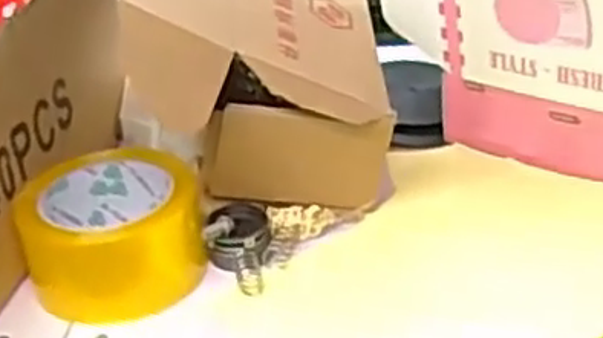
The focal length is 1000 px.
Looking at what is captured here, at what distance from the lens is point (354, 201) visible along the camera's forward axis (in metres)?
0.611

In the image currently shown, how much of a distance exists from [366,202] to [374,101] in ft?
0.217

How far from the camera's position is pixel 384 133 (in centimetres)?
58.9

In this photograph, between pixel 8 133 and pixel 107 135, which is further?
pixel 107 135

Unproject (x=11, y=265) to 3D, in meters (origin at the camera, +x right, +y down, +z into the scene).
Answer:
(-0.171, 0.057, 0.585)

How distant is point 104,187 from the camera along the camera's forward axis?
24.55 inches

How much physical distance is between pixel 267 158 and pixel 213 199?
0.171ft

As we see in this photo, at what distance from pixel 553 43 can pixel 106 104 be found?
0.304 meters

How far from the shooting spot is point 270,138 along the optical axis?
1.870 feet

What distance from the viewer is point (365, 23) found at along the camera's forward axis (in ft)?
2.169

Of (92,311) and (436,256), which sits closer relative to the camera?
(92,311)

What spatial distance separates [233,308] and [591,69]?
0.833ft

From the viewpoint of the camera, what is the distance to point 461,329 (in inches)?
21.05

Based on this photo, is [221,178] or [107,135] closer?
[221,178]

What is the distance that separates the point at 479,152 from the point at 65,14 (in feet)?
0.967

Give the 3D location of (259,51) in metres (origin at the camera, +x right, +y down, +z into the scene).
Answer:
(-0.024, -0.066, 0.559)

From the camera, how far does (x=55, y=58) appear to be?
0.626 meters

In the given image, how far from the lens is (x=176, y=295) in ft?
1.884

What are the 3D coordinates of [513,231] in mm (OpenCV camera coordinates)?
(144, 43, 687)

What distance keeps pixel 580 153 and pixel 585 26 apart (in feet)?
0.306

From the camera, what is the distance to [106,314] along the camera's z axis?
1.881 feet
